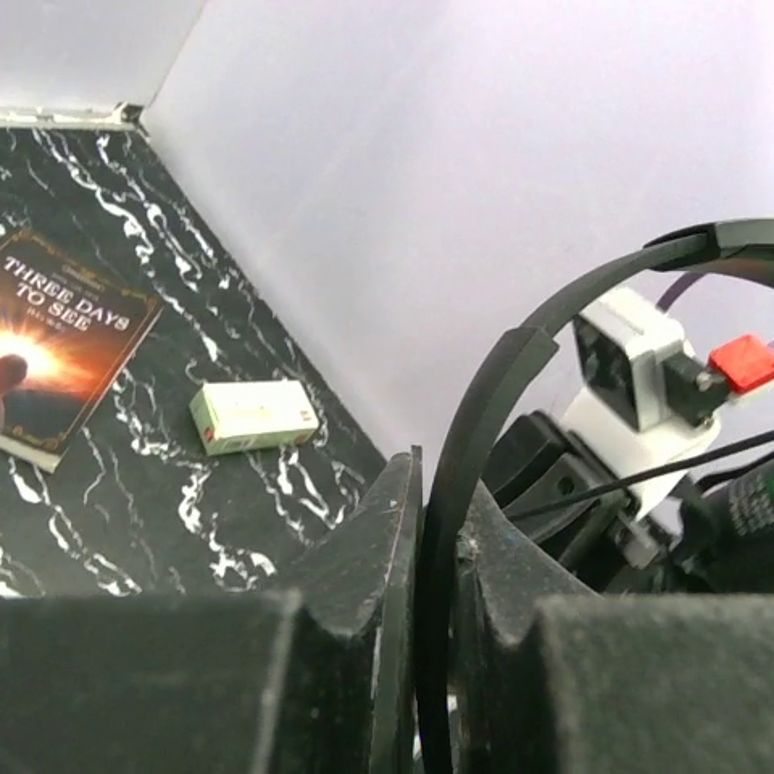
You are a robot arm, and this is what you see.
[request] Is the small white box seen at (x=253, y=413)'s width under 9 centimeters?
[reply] Yes
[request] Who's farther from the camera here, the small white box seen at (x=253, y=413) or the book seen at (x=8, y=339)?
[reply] small white box
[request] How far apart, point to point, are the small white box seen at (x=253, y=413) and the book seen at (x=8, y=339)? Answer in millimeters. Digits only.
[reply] 207
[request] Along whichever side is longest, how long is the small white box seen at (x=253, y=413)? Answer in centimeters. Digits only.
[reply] 11.7
